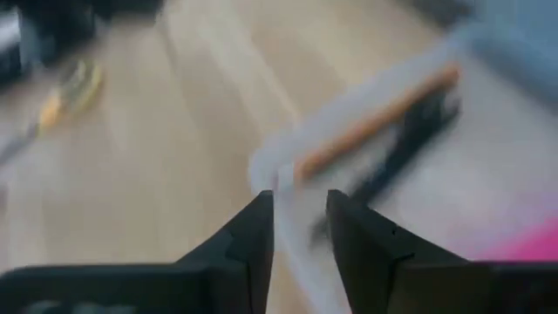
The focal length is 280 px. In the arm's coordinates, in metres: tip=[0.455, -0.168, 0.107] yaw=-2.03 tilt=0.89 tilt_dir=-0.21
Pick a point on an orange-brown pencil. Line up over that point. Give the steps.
Orange-brown pencil: at (375, 122)
Where the gripper would land: (337, 252)
Offset right in the image ≈ 0.041 m
Offset up in the image ≈ 0.104 m
Image right, in the arm's axes = (cos(yaw), sin(yaw)) = (cos(-2.03), sin(-2.03)) = (-0.443, -0.896)
Image up, in the arm's axes = (-sin(yaw), cos(yaw)) = (0.896, -0.443)
Move = offset right × image right + offset up × image up = 0.041 × (-0.443, -0.896) + 0.104 × (0.896, -0.443) = (0.075, -0.083) m
New position = tip + move = (0.455, -0.168) + (0.075, -0.083) = (0.530, -0.251) m
Length of the move = √(0.075² + (-0.083)²) = 0.112 m
Lined up to begin with (within 0.02 m)? 0.112 ≥ 0.02, so no
